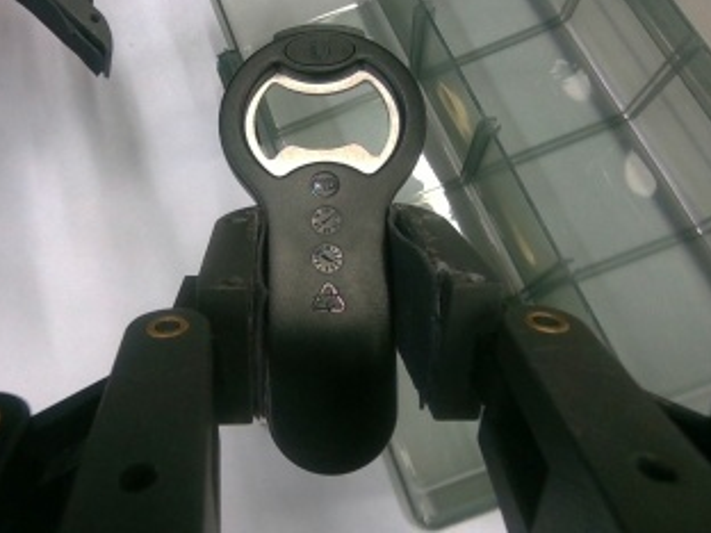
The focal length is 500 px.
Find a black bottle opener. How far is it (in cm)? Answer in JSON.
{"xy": [322, 190], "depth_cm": 9.2}
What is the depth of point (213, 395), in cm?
6.1
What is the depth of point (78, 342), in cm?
19.9
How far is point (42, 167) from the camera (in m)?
0.225
